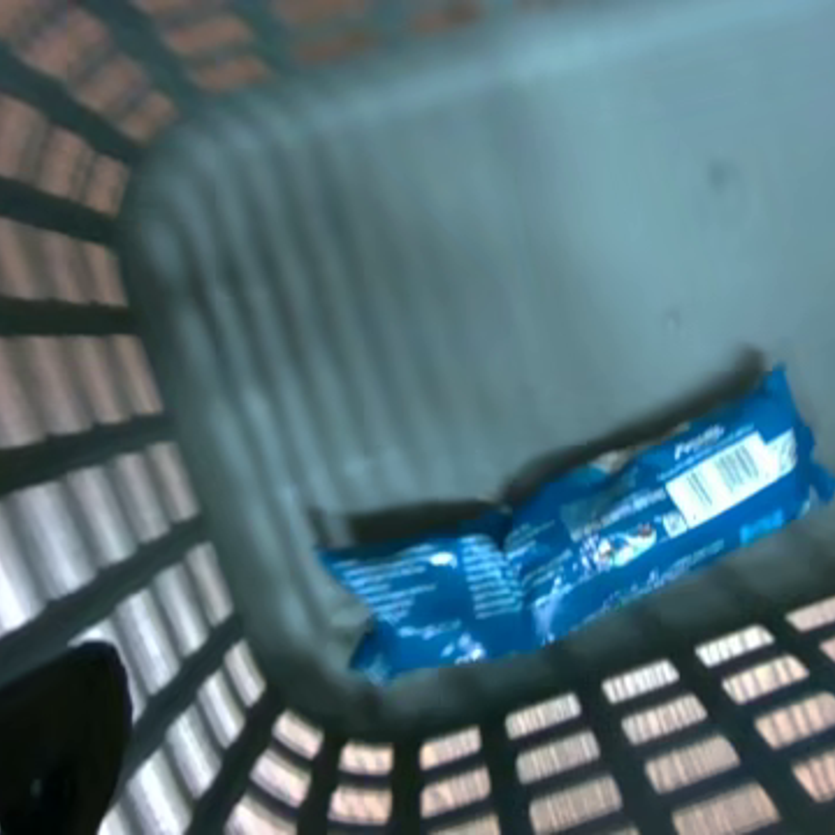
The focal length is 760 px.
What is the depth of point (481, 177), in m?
0.272
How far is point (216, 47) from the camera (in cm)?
22.1
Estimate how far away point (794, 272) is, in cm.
28.7
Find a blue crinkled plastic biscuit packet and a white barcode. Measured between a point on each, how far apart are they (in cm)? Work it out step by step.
Blue crinkled plastic biscuit packet: at (478, 592), depth ≈ 25.8 cm
White barcode: at (752, 462), depth ≈ 26.6 cm
Gap across the image ≈ 10.6 cm
Depth gap = 26.6 - 25.8 = 0.8 cm
Straight-line distance = √(gap across the image² + depth gap²) = √(10.6² + 0.8²) = 10.6 cm
